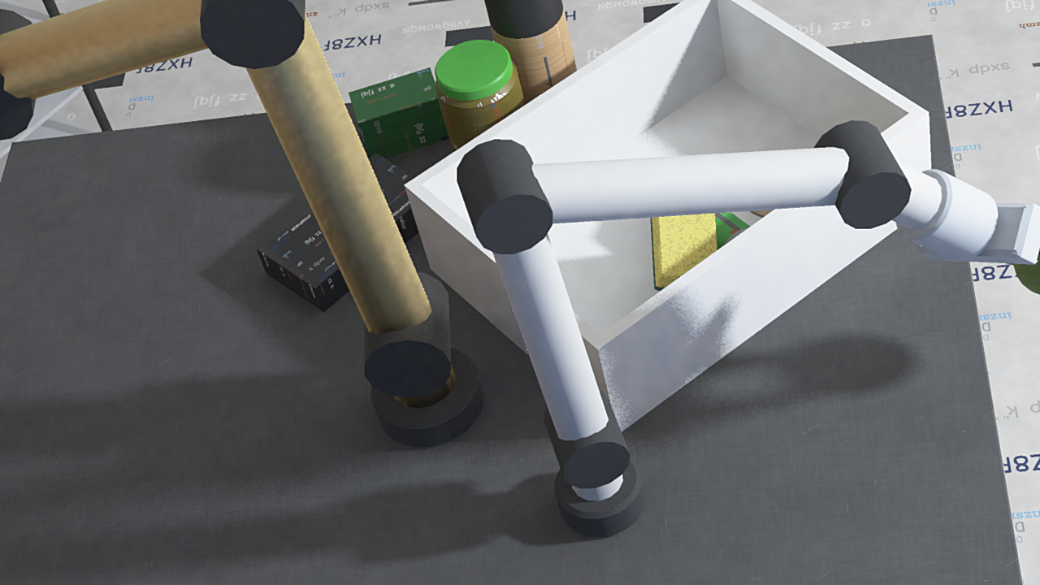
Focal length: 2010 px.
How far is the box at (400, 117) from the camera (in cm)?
212.0
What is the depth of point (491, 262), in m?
1.852
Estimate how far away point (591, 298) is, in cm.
195.0
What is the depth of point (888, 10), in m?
3.407
